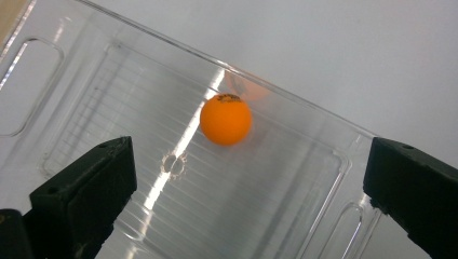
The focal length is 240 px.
**Question:** Would the orange ball at x=225, y=113 go between two walls 0.02 meters apart?
**Answer:** No.

